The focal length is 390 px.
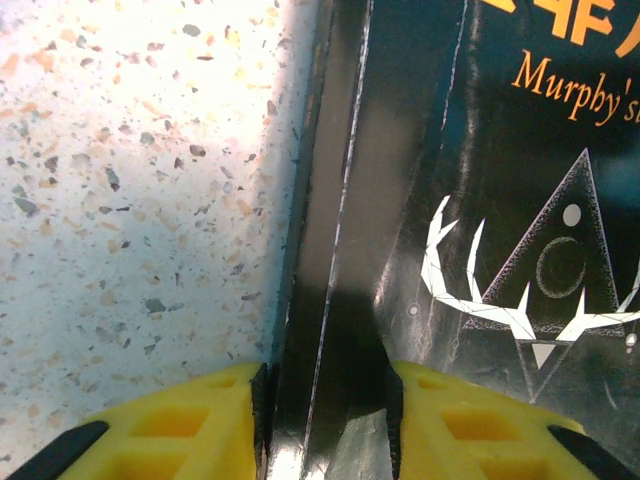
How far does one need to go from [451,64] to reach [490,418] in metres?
0.072

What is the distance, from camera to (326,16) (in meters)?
0.082

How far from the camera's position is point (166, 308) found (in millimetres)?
86

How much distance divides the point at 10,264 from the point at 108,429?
0.039 m

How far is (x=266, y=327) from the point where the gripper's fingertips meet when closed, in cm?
1.9

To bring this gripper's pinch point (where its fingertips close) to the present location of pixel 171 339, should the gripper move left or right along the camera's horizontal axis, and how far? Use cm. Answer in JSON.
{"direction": "left", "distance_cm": 3.5}

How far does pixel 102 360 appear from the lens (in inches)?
3.25

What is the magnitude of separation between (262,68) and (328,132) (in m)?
0.021

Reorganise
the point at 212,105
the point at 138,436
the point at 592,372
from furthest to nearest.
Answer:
the point at 592,372, the point at 212,105, the point at 138,436

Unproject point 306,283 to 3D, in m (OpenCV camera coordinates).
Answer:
(-0.003, 0.010, 0.085)

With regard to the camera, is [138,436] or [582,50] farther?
[582,50]

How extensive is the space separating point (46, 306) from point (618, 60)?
0.146 m

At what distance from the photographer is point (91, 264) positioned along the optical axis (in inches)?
3.13

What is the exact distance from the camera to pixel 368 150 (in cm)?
8.4

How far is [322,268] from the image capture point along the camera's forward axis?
0.279 feet

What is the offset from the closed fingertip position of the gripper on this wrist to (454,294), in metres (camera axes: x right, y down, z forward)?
(0.031, -0.021, 0.001)

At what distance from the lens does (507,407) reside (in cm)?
6.8

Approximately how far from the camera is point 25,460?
0.080 m

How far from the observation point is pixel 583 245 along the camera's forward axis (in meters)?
0.104

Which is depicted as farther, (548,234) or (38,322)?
(548,234)

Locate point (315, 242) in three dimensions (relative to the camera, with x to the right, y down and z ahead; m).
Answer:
(-0.001, 0.001, 0.084)

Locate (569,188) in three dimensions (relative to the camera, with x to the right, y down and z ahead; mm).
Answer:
(65, -13, 100)

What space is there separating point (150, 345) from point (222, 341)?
0.016 metres

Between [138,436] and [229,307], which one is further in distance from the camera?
[229,307]

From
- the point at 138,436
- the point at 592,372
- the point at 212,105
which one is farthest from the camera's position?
the point at 592,372

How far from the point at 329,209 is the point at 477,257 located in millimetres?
39
